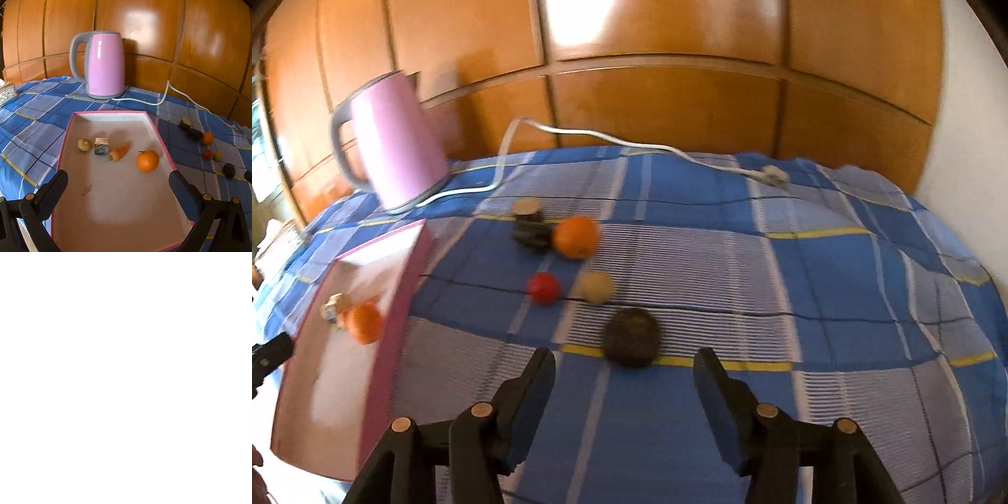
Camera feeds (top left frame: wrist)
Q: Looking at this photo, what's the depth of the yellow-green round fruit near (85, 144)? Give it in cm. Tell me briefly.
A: From the viewpoint of this photo, the yellow-green round fruit near (85, 144) is 21.2 centimetres away.
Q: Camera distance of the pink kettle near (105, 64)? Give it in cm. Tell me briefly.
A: The depth of the pink kettle near (105, 64) is 34.8 centimetres.
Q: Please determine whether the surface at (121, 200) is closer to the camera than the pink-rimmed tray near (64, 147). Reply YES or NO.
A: YES.
